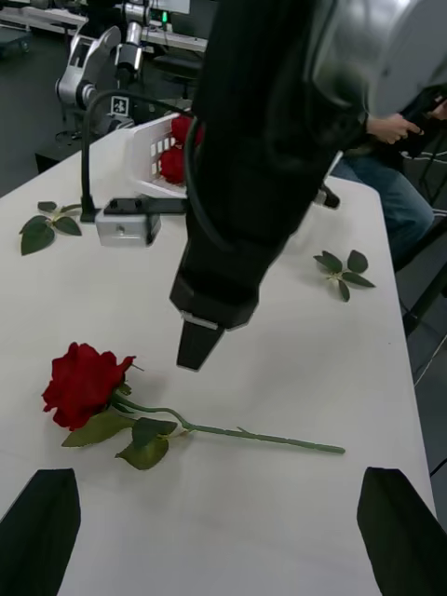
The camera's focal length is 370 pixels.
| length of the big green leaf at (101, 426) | 2 inches. |
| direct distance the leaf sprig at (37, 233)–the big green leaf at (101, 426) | 15 inches. |
